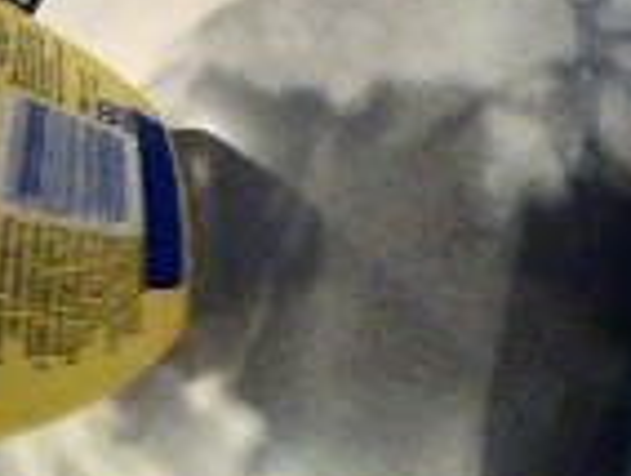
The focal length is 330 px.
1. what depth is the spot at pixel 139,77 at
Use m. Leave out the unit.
0.127
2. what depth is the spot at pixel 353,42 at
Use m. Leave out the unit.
0.092
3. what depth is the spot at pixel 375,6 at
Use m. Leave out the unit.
0.092
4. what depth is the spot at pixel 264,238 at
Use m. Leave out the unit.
0.091
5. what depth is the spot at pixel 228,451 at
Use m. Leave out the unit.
0.083
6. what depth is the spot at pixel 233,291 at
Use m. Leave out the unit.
0.091
